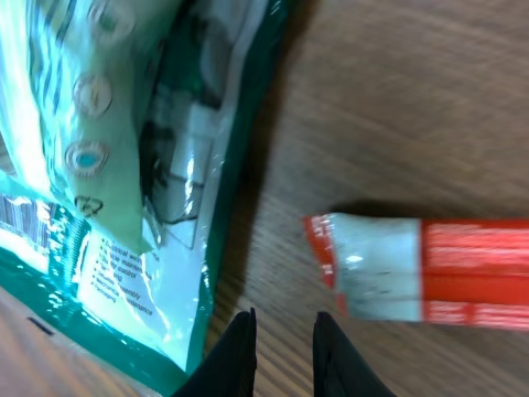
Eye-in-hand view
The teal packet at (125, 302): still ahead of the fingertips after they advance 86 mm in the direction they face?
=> no
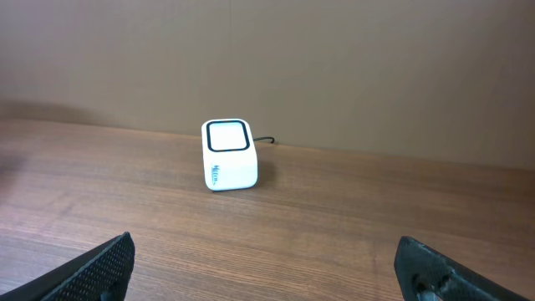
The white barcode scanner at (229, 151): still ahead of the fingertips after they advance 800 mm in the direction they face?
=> no
